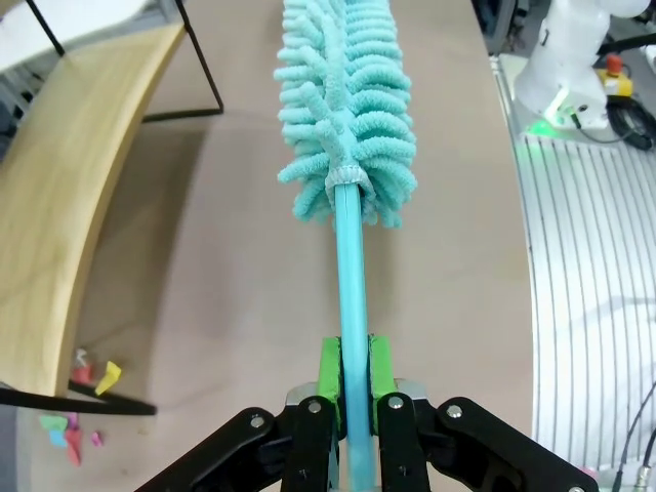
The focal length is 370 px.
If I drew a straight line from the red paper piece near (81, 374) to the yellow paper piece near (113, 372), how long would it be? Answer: My estimate is 55 mm.
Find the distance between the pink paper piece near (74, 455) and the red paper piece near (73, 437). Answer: It comes to 24 mm.
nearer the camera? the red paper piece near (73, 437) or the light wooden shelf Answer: The light wooden shelf is nearer.
